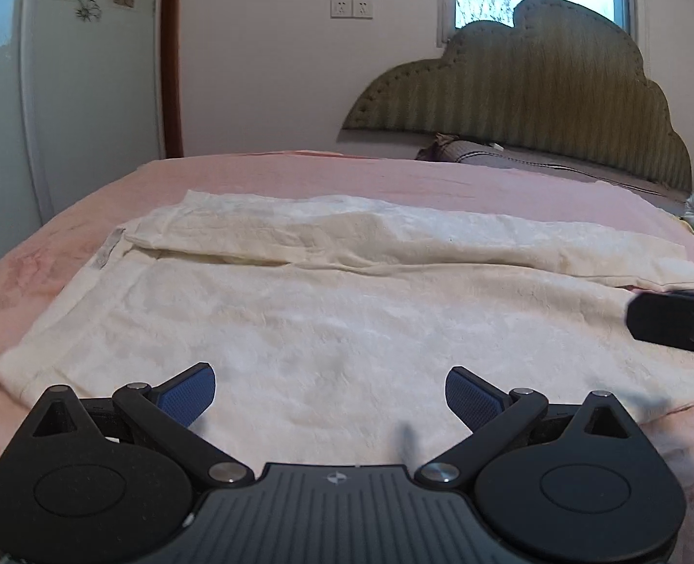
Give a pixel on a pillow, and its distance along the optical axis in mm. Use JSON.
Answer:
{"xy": [486, 155], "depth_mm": 1092}

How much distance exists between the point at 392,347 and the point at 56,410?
0.194m

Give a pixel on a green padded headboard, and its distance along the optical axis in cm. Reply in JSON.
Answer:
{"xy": [534, 102], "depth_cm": 123.4}

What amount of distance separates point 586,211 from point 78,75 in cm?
134.5

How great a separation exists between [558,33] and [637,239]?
4.304 feet

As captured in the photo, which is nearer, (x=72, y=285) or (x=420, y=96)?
(x=72, y=285)

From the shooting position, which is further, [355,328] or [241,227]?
[241,227]

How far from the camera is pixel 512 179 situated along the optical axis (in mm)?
687

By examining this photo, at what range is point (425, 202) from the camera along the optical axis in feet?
1.780

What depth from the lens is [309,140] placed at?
56.20 inches

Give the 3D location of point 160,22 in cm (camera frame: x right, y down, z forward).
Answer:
(-77.0, -108.3, 108.7)

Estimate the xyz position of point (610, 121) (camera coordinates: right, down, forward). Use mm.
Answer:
(1194, -726, 1214)

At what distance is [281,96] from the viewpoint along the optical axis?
1.340m

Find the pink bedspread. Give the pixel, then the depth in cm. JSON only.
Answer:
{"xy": [389, 185], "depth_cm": 59.8}

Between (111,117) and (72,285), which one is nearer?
(72,285)

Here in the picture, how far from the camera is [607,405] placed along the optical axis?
77 millimetres

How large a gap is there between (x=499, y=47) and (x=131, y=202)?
140.7 centimetres

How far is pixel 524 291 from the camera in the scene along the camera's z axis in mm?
291

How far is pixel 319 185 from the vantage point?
1.928 feet

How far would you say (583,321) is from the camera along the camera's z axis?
10.43 inches
